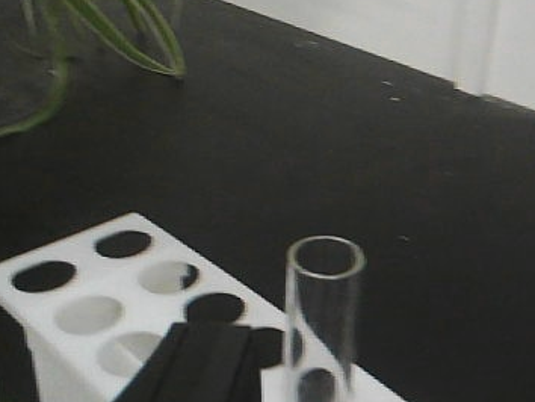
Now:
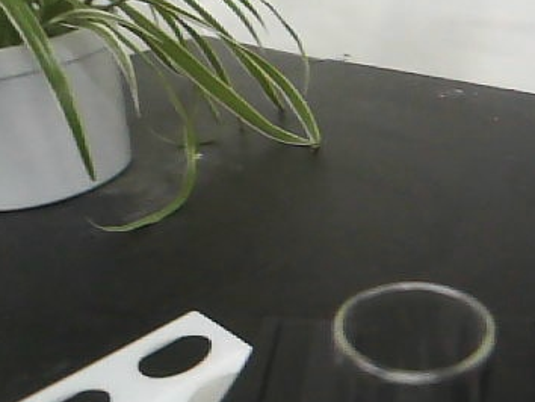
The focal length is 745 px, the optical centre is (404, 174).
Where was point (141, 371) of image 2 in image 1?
[97, 251]
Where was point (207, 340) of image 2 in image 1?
[147, 235]
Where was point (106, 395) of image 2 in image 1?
[71, 265]
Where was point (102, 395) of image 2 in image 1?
[67, 265]
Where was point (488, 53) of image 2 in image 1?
[344, 14]
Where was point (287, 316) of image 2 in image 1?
[163, 227]
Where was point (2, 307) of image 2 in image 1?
out of view
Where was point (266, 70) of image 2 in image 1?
out of view
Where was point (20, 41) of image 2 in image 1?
out of view
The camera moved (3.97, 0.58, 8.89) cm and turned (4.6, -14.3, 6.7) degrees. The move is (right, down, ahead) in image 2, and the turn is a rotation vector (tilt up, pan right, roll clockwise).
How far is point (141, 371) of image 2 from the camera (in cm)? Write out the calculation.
Match in image 1: (97, 251)
Lens distortion: small
With the camera's turn undone = (97, 251) rotated by (-4.6, 14.3, -6.7) degrees = (309, 328)
Disparity in x = 309 - 141 = 168 px
Pixels from centre = 309 - 404 = -95 px
Depth = (focal length * move right - pixels from centre * move ahead) / disparity = (745 * 3.97 - (-95) * 8.89) / 168 = (2957.65 - (-844.55)) / 168 = 3802.2 / 168 = 22.6 cm
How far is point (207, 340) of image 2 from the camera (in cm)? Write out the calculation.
Match in image 1: (147, 235)
Lens distortion: small
With the camera's turn undone = (147, 235) rotated by (-4.6, 14.3, -6.7) degrees = (352, 309)
Disparity in x = 352 - 207 = 145 px
Pixels from centre = 352 - 404 = -52 px
Depth = (focal length * move right - pixels from centre * move ahead) / disparity = (745 * 3.97 - (-52) * 8.89) / 145 = (2957.65 - (-462.28)) / 145 = 3419.93 / 145 = 23.6 cm
